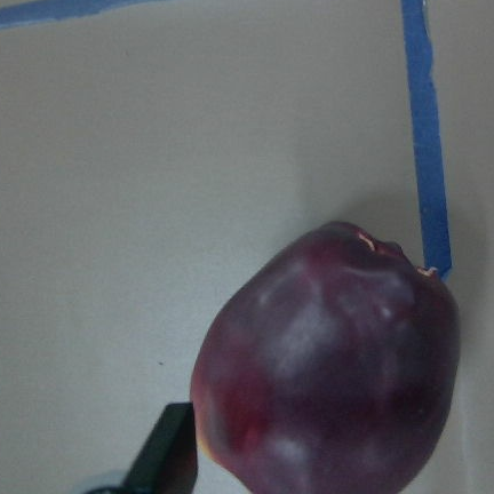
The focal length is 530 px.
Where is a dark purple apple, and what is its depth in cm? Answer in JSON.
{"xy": [324, 380], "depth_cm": 15.0}
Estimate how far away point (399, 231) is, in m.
0.20
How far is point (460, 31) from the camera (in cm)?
18.7
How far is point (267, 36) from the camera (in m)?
0.20
